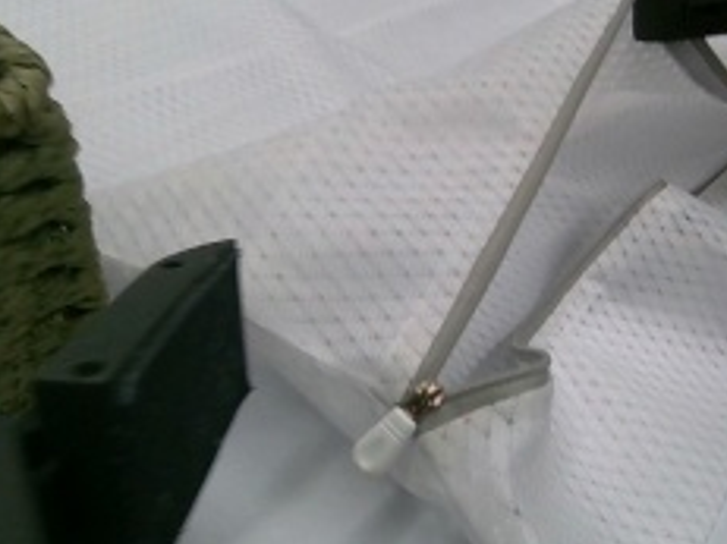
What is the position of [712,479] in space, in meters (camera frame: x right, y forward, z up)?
(0.119, 0.221, -0.071)

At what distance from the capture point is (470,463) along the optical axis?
20.1 cm

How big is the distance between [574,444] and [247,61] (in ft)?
0.795

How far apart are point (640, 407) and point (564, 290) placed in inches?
2.15

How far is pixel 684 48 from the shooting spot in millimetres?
289

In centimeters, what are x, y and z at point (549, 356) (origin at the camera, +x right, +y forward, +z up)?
(6.7, 24.0, -3.1)

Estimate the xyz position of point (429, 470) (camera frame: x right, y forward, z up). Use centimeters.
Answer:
(2.0, 19.7, -5.8)

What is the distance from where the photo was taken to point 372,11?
407mm

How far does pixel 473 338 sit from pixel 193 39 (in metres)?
0.221

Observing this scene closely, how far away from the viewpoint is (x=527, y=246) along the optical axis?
0.913 ft

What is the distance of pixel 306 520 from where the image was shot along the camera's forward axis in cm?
19.5

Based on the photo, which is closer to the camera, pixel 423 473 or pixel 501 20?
pixel 423 473

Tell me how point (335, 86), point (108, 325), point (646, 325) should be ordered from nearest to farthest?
point (108, 325) < point (646, 325) < point (335, 86)

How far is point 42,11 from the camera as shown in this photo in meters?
0.352

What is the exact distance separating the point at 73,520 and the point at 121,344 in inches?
0.74

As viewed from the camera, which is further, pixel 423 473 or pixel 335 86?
pixel 335 86

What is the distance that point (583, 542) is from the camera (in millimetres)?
200

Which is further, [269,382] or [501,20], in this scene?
[501,20]

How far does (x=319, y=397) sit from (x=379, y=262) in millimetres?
43

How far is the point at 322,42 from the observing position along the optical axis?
0.371 metres

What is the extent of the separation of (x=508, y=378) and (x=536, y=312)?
52 mm

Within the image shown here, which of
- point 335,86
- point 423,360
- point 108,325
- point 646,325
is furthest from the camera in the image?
point 335,86

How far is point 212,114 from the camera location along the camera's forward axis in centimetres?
31.5
